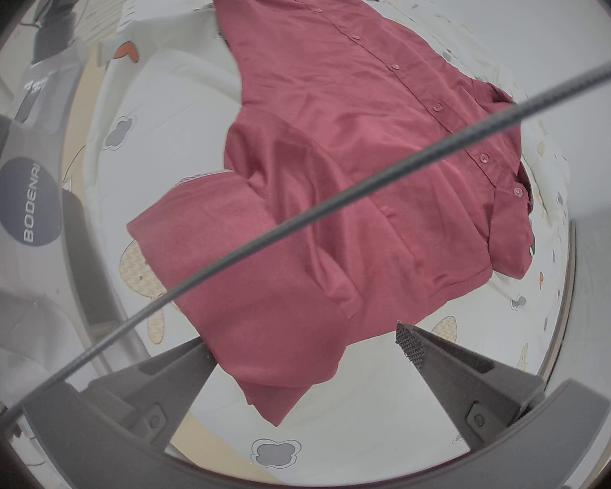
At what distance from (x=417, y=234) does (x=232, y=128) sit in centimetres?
17.3

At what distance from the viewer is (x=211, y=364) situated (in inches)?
3.06

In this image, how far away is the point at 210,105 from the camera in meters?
0.14

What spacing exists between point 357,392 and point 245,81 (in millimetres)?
295

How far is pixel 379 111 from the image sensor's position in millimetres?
151

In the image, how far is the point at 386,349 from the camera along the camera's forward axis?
13.0 cm

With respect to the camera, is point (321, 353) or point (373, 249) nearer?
point (321, 353)

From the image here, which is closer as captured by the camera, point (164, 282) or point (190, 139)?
point (164, 282)

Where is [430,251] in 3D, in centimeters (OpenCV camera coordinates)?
(10.8, 0.7, 13.9)

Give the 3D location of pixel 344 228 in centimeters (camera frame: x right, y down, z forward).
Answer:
(2.7, -1.1, 12.4)

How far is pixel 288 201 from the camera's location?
11.1 cm

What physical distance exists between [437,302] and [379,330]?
64 millimetres

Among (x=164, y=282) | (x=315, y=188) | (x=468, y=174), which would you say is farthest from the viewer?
(x=468, y=174)

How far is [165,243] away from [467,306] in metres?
0.26

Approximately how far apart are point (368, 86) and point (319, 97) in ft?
0.26

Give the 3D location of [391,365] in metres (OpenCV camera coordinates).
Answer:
(0.072, 0.103, 0.129)

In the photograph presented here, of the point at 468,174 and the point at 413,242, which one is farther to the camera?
the point at 468,174

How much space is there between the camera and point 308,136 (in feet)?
0.39

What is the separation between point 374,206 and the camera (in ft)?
0.43

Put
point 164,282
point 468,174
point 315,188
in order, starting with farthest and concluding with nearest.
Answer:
point 468,174
point 315,188
point 164,282

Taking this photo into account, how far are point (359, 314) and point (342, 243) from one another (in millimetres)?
52

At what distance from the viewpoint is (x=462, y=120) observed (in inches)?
6.33

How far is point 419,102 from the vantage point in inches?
6.95
